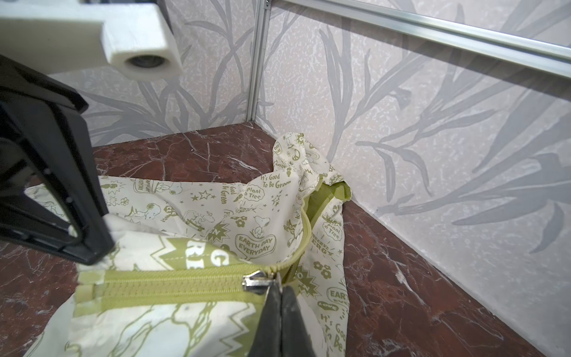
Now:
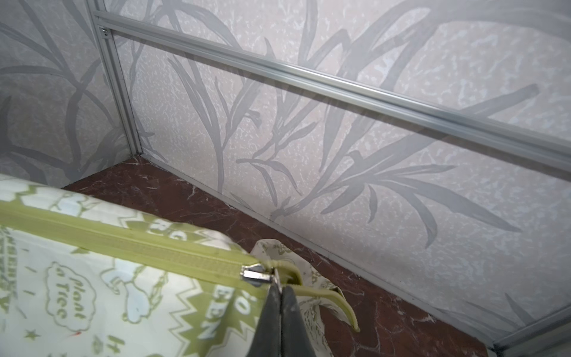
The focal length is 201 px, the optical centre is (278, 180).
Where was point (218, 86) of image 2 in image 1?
[368, 59]
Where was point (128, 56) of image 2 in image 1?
[277, 27]
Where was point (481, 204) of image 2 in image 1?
out of view
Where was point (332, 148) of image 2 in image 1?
[509, 146]
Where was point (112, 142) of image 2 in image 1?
[237, 105]
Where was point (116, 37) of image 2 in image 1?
[273, 9]
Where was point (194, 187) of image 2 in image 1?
hidden
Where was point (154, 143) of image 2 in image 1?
[270, 113]
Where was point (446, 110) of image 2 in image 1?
out of view
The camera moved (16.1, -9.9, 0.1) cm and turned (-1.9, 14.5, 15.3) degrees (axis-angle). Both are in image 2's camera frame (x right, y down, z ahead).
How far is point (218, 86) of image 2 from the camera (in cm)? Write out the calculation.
In image 1: (368, 59)
Lens distortion: small, but non-square pixels can throw off triangulation
Estimated depth ~ 50.4 cm
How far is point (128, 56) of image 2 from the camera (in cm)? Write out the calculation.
In image 1: (277, 27)
Lens distortion: small, but non-square pixels can throw off triangulation
Estimated depth ~ 59.0 cm
